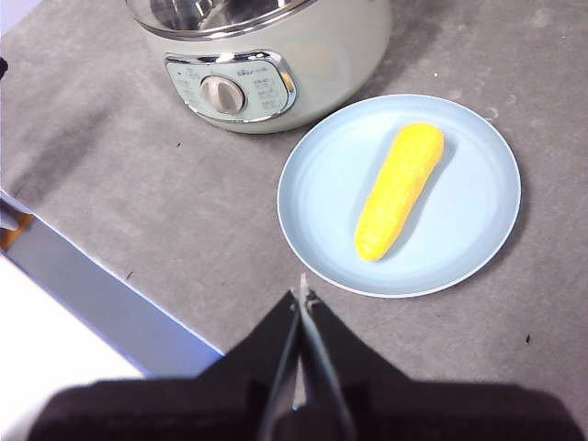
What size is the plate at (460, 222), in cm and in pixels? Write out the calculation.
True size ≈ 19.7 cm
Opposite edges: (277, 196), (520, 196)
Size in pixels = 520 - 277 = 243 px
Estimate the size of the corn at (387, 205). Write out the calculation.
True size ≈ 12.9 cm
Opposite edges: (362, 257), (429, 123)
Size in pixels = sqrt((429 - 362)^2 + (257 - 123)^2) = 150 px
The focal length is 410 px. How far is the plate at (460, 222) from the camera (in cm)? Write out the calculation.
Distance = focal length * true size / size in pixels = 410 * 19.7 / 243 = 33.2 cm
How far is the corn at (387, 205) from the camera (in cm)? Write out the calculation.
Distance = focal length * true size / size in pixels = 410 * 12.9 / 150 = 35.3 cm
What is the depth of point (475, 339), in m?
0.300
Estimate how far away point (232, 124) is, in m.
0.419
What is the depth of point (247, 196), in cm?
41.3
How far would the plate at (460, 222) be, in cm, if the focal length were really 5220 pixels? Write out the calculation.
Distance = focal length * true size / size in pixels = 5220 * 19.7 / 243 = 423.2 cm
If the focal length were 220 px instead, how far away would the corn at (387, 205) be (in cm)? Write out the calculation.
Distance = focal length * true size / size in pixels = 220 * 12.9 / 150 = 18.9 cm
